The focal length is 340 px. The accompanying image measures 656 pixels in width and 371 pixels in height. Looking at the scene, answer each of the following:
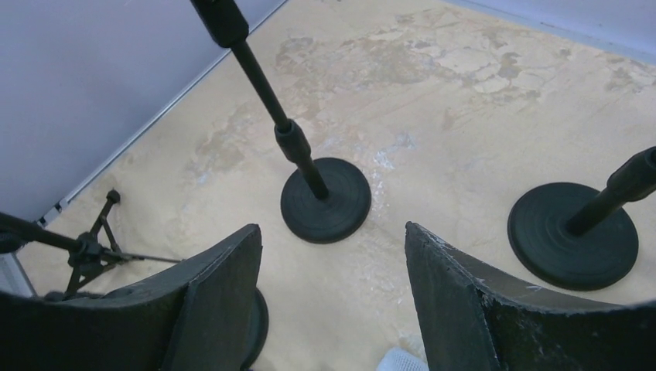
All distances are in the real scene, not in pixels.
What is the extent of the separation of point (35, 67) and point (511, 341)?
2.016 feet

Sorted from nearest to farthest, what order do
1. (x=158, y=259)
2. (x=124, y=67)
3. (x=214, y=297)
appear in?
(x=214, y=297)
(x=158, y=259)
(x=124, y=67)

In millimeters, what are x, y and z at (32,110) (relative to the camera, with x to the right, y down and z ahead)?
(-426, -112, 467)

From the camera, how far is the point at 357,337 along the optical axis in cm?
33.7

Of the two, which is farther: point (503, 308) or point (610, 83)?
point (610, 83)

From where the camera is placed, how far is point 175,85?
0.593 metres

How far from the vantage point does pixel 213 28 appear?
187 mm

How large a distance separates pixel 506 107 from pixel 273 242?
33.2 cm

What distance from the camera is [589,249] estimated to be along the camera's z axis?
1.021 ft

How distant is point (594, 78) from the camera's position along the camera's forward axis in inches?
16.03

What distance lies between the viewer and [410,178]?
0.401 m

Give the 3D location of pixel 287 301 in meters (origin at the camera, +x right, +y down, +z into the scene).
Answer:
(-0.052, 0.122, 0.368)

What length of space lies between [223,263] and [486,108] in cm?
41.1

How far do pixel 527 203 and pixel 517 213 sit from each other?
0.052 feet

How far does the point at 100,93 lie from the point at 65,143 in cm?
9.5

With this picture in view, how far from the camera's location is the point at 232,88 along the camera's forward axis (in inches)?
21.13

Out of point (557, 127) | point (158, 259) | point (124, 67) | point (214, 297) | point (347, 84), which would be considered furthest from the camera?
point (124, 67)

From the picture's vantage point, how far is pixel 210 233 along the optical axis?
0.427m

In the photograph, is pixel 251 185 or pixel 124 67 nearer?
pixel 251 185

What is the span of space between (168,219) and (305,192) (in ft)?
0.650

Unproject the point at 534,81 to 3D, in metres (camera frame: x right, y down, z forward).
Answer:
(0.255, -0.138, 0.423)

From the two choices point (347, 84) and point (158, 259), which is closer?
point (158, 259)

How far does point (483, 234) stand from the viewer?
13.95 inches
